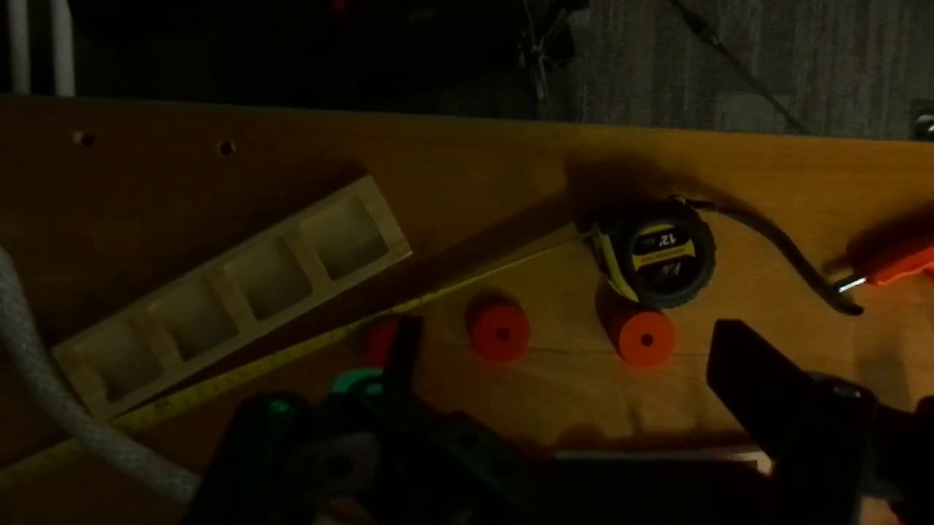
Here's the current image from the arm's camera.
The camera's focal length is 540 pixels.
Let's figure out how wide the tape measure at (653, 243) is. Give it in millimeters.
Roughly 63 millimeters.
